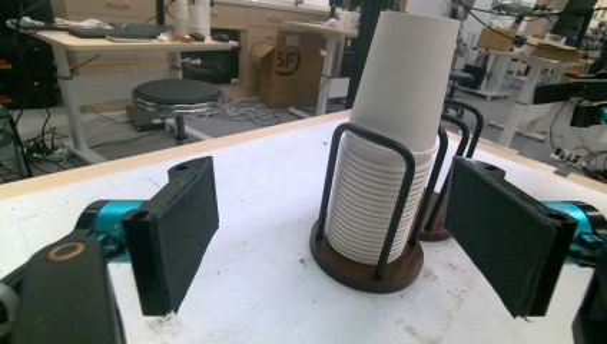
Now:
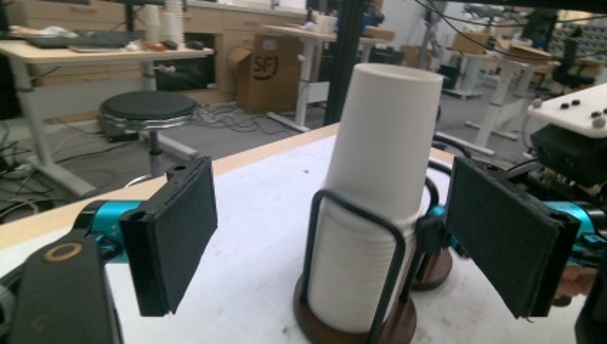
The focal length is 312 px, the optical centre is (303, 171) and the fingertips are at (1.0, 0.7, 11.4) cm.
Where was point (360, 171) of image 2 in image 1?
[380, 106]
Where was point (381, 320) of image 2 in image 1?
[388, 252]
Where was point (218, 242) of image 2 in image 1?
[242, 193]
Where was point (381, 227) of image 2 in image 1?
[397, 153]
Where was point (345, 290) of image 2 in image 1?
[358, 221]
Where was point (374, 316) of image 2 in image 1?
[382, 245]
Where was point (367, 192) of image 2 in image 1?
[386, 125]
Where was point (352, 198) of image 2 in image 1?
[372, 129]
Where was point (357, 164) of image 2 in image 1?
[378, 100]
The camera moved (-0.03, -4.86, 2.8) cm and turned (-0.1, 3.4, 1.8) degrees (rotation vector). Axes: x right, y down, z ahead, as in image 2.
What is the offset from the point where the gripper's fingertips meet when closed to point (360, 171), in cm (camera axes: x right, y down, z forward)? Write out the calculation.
Same point in image 1: (380, 106)
Lens distortion: small
With the camera's turn undone = (380, 106) rotated by (0.1, -3.4, -1.8) degrees = (359, 104)
Parallax in y = 104 - 171 = -67 px
Pixels from centre = 104 - 171 = -67 px
Depth = (focal length * move down - pixels from centre * move ahead) / parallax = (312 * (-4.86) - (-67) * 2.8) / (-67) = (-1516.32 - (-187.6)) / (-67) = -1328.72 / (-67) = 19.8 cm
Right of the camera = (x - centre x) * depth / focal length = (360 - 303) * 19.8 / 312 = 3.6 cm
Down from the camera = (y - centre y) * depth / focal length = (171 - 171) * 19.8 / 312 = 0.0 cm
From the fingertips = (right, down, depth) - fingertips = (3.6, 0.0, 19.8) - (1.0, 0.7, 11.4) = (2.6, -0.7, 8.4) cm
If I closed now, would that point be between the fingertips? no
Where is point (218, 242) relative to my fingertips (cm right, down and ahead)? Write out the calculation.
Same point in image 1: (242, 193)
Lens distortion: small
With the camera's turn undone = (242, 193) rotated by (0.1, -3.4, -1.8) degrees = (223, 195)
Parallax in y = 195 - 242 = -47 px
Pixels from centre = 195 - 171 = 24 px
Depth = (focal length * move down - pixels from centre * move ahead) / parallax = (312 * (-4.86) - 24 * 2.8) / (-47) = (-1516.32 - 67.2) / (-47) = -1583.52 / (-47) = 33.7 cm
Right of the camera = (x - centre x) * depth / focal length = (218 - 303) * 33.7 / 312 = -9.2 cm
Down from the camera = (y - centre y) * depth / focal length = (242 - 171) * 33.7 / 312 = 7.7 cm
From the fingertips = (right, down, depth) - fingertips = (-9.2, 7.7, 33.7) - (1.0, 0.7, 11.4) = (-10.2, 7.0, 22.3) cm
If I closed now, would that point be between the fingertips? no
